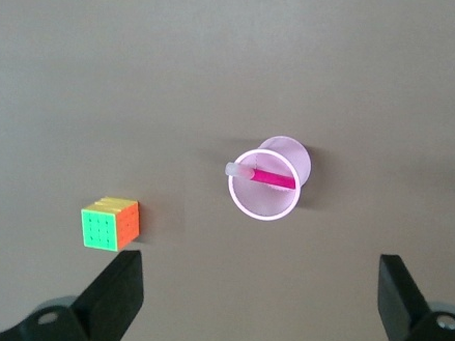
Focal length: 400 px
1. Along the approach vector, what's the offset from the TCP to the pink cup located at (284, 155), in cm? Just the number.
31.8
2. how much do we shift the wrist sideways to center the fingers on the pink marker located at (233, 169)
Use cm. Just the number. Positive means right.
-5.2
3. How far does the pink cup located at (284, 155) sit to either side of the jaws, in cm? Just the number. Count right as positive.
+0.8
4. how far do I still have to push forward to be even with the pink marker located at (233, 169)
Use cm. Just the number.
31.5
